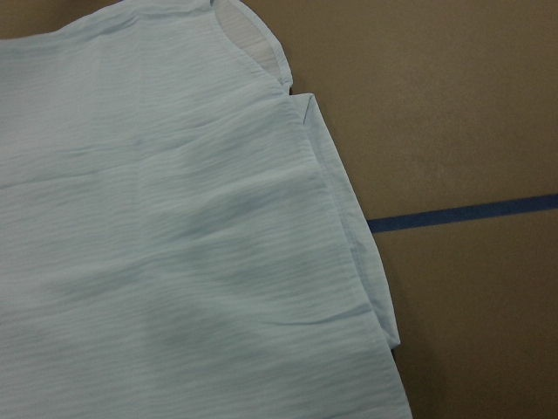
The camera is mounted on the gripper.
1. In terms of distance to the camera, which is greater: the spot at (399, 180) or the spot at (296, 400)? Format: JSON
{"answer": "spot at (399, 180)"}
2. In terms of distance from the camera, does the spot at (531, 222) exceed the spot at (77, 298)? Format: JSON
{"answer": false}
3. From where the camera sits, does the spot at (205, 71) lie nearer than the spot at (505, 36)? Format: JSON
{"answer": false}
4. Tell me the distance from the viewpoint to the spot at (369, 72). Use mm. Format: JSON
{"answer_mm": 325}
